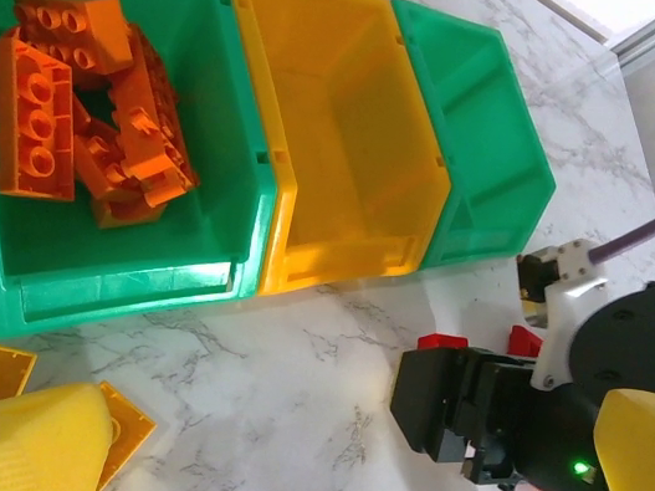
Input: At what distance from the camera does the green bin at pixel (113,281) appear, in mm? Roughly is fine. Answer in JSON.
Output: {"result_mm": 214}
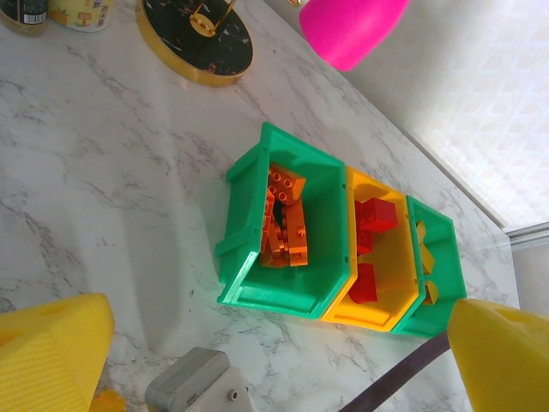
Input: At what distance from the camera does the spot at pixel (543,225) appear, in mm? Roughly is fine. Answer in JSON.
Output: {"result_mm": 844}
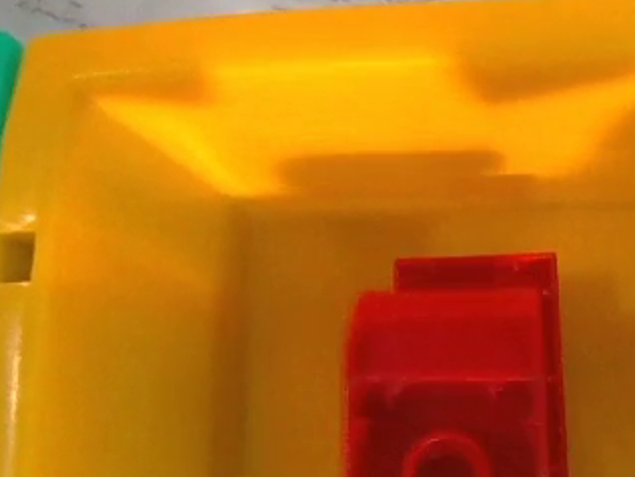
Input: At what distance from the camera does the yellow bin at pixel (451,65) appear, in mm? Roughly is fine. Answer in JSON.
Output: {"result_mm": 106}
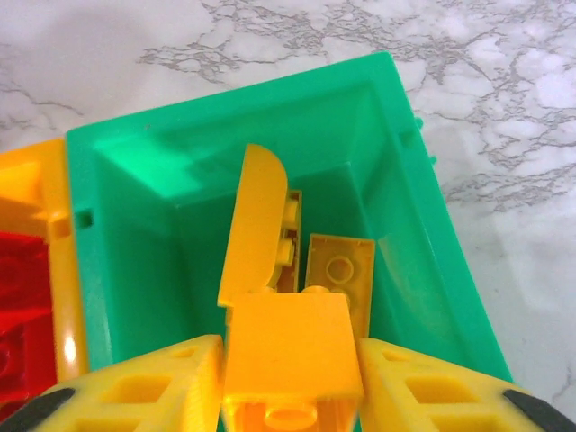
Input: At what distance from the camera does the small yellow studded brick at pixel (288,346) appear, in mm? Roughly is fine. Answer in JSON.
Output: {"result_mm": 82}
